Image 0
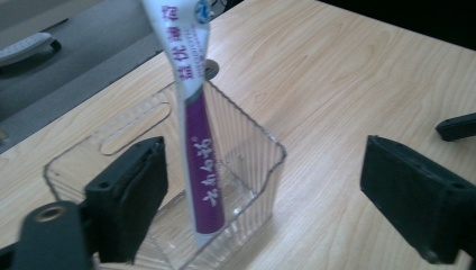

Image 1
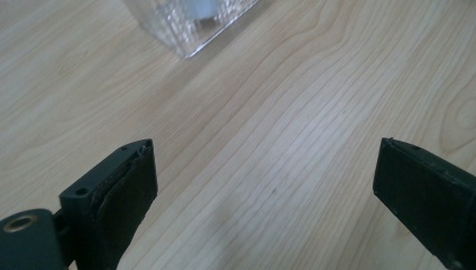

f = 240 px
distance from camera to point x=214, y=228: 5.7 inches
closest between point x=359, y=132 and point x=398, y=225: Point x=398, y=225
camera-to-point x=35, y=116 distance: 8.1 inches
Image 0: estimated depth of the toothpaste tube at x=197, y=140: 5.8 inches
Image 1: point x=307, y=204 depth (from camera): 5.6 inches
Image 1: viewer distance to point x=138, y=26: 9.2 inches
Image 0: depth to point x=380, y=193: 3.3 inches
